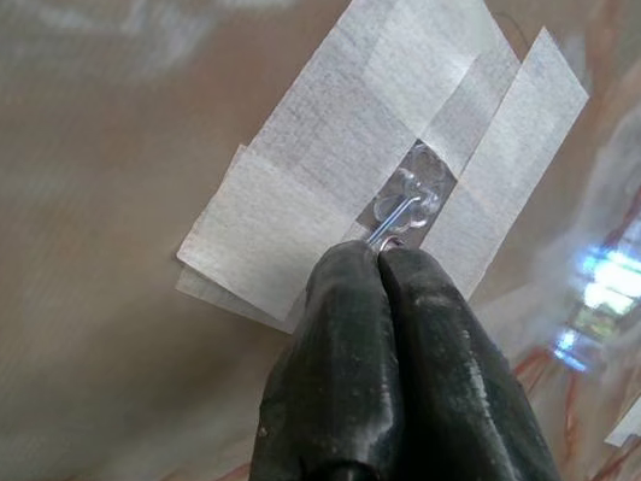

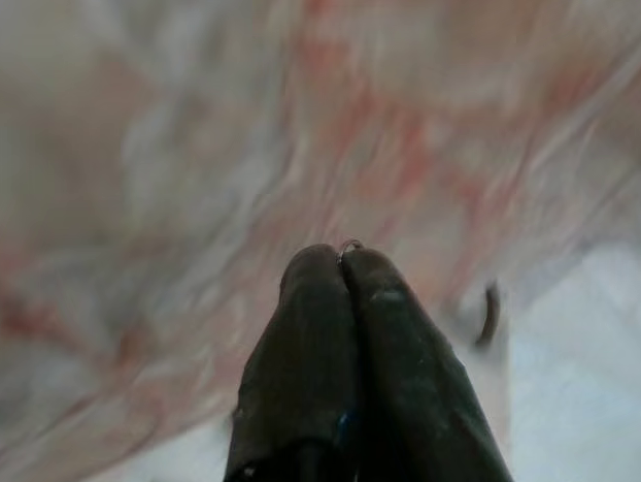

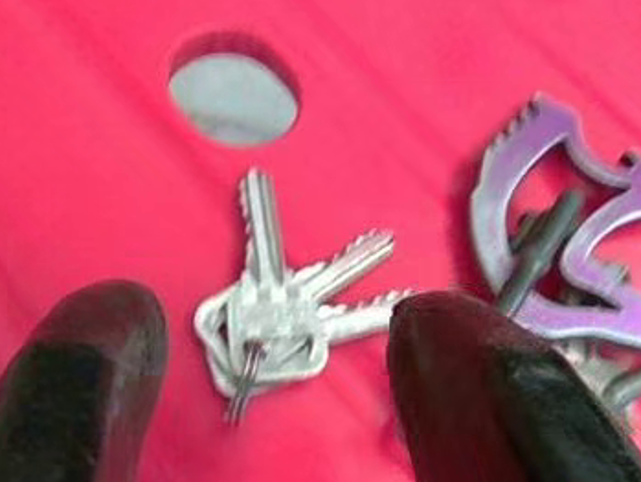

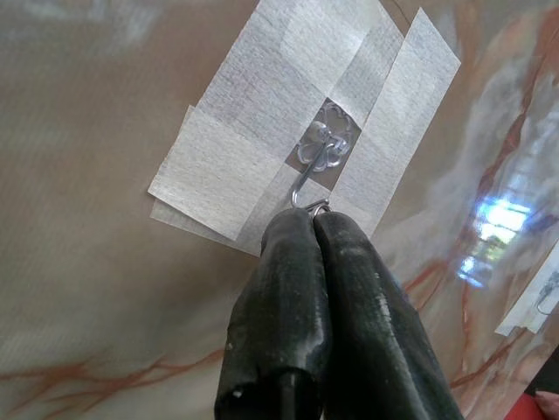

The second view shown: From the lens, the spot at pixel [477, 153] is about 0.249 metres away.
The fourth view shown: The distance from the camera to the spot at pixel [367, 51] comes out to 0.117 metres.
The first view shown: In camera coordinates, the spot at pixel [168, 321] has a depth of 0.106 metres.
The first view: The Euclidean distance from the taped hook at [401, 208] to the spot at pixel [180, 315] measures 0.062 metres.
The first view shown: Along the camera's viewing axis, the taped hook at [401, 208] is 0.128 metres out.
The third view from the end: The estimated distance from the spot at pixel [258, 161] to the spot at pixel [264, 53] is 0.047 metres.
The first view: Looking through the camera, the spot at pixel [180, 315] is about 0.107 metres away.
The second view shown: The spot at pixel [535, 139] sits 0.275 metres from the camera.
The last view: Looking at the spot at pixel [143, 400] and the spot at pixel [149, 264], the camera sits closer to the spot at pixel [149, 264].
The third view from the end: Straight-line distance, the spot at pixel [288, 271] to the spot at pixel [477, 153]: 0.199 metres.
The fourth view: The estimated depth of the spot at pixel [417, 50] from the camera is 0.128 metres.
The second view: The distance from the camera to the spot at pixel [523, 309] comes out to 0.854 metres.
